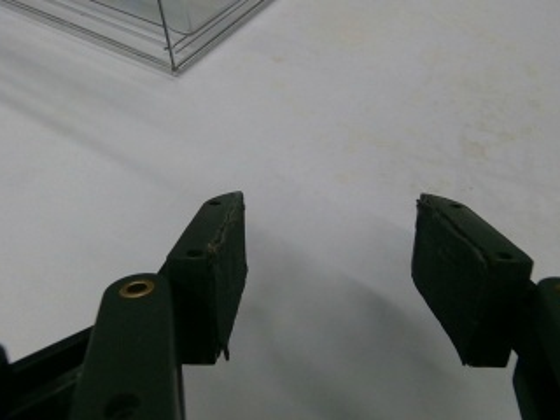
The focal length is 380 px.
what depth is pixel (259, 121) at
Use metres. About 0.169 metres.
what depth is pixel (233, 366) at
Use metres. About 0.109 metres.
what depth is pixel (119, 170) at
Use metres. About 0.151 metres.
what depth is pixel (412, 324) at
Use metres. About 0.116 metres.
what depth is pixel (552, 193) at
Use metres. About 0.148 metres.
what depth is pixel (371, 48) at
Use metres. About 0.205 metres.
